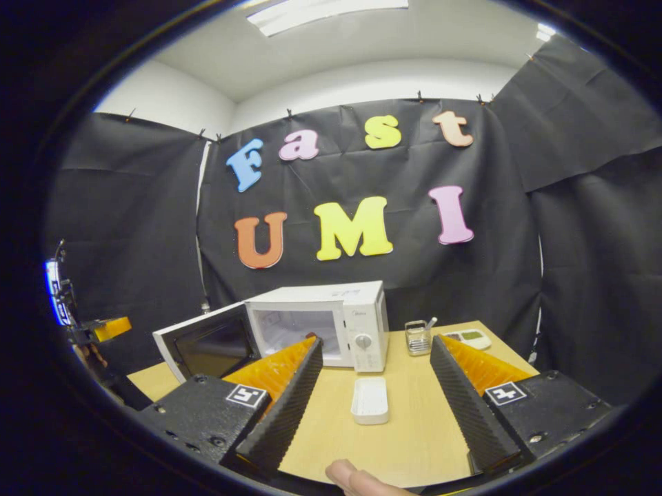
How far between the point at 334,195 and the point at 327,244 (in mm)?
278

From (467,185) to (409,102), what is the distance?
70.6cm

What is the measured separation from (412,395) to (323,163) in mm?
1168

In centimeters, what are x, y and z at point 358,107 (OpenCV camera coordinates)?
(12.0, -97.1, 108.0)

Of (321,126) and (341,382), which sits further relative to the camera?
(321,126)

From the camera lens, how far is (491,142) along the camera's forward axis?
813 millimetres

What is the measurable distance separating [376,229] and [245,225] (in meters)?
0.691

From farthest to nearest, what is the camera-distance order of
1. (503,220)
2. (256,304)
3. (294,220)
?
1. (294,220)
2. (503,220)
3. (256,304)

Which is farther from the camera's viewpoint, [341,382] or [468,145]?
[468,145]

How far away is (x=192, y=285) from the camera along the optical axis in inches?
42.48

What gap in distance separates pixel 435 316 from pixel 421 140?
3.265ft

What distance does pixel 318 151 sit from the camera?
111.5 centimetres

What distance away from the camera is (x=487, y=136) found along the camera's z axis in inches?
32.02

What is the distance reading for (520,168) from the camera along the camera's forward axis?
727mm

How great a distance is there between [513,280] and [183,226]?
70.56 inches

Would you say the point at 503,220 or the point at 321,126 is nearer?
the point at 503,220

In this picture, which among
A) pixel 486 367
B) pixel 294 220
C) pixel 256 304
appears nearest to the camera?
pixel 486 367

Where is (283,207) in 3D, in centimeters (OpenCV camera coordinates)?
(-25.5, -24.0, 112.0)

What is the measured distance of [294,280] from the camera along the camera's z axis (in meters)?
1.079

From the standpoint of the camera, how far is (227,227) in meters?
1.152

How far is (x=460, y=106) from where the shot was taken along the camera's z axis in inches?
34.74

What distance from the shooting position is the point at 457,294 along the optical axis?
33.22 inches

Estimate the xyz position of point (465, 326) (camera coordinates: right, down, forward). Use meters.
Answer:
(0.510, 0.352, 0.689)
